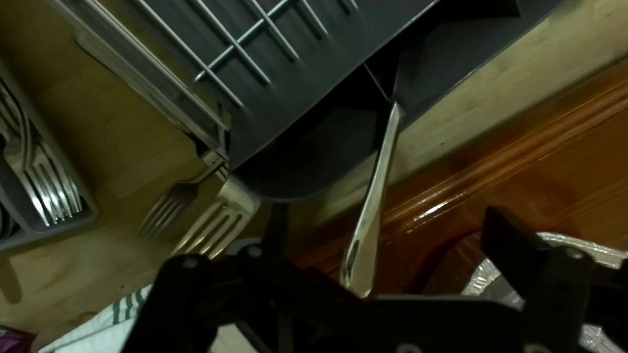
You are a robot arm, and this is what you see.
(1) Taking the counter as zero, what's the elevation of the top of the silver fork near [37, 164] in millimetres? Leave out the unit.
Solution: 38
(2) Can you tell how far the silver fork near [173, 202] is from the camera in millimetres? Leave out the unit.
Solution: 382
